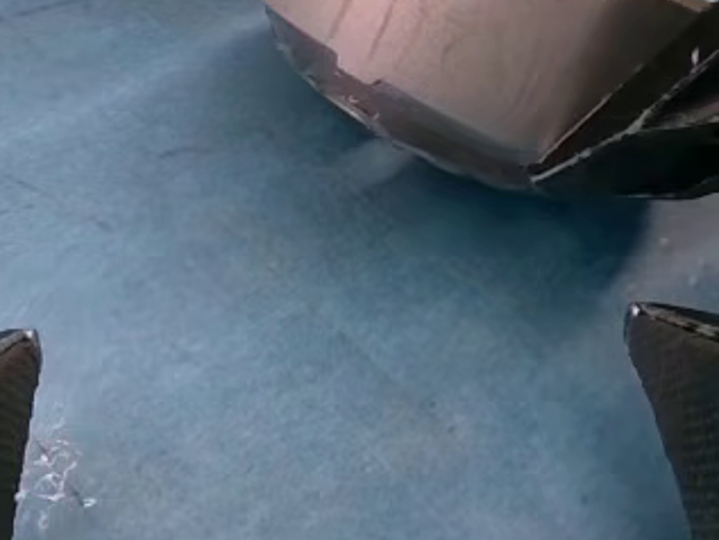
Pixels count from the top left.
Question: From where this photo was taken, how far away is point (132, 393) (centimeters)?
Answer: 12.9 centimeters.

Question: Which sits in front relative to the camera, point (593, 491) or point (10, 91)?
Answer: Point (593, 491).

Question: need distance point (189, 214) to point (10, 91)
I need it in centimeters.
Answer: 5.1 centimeters.

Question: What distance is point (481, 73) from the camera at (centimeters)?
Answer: 11.3 centimeters.

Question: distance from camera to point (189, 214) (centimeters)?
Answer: 15.3 centimeters.

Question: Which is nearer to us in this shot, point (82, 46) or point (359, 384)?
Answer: Point (359, 384).

